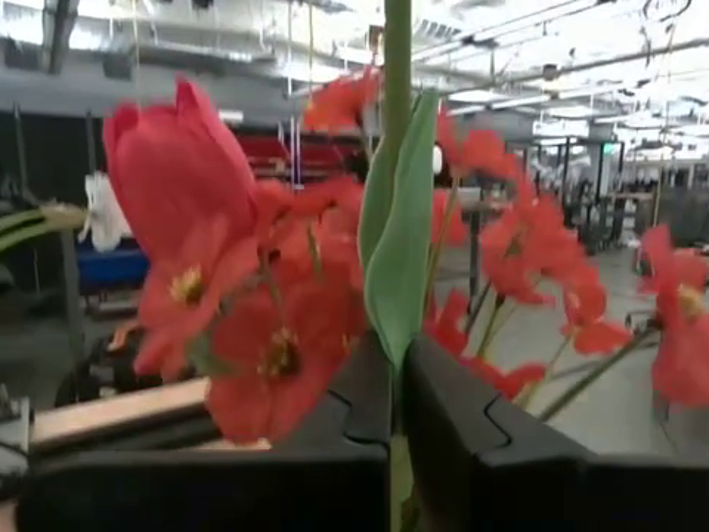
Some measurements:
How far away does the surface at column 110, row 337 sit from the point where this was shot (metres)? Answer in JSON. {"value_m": 1.662}
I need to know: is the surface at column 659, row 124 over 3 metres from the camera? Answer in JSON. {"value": true}
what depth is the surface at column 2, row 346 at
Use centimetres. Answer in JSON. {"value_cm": 227.3}
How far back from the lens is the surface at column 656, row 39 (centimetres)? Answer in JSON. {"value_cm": 415.0}
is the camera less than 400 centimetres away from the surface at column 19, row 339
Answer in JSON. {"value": true}
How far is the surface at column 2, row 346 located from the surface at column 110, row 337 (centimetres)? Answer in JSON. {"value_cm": 105.4}
